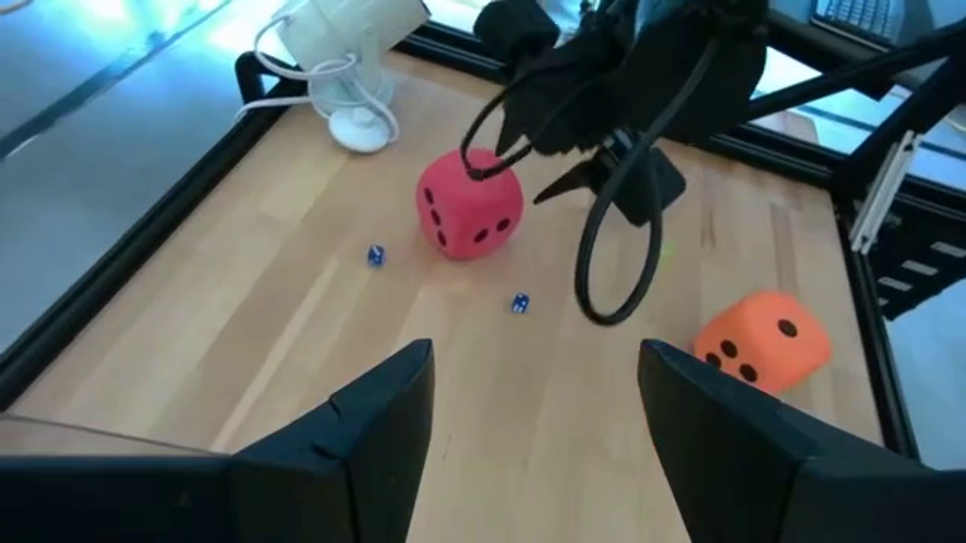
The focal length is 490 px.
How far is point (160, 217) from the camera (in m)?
0.470
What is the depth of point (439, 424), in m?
0.415
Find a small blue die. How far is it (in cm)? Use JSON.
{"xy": [521, 300], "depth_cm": 49.1}
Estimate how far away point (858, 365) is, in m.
0.534
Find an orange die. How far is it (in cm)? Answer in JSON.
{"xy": [766, 341], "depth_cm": 42.2}
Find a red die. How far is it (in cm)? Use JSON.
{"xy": [471, 210], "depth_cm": 45.9}
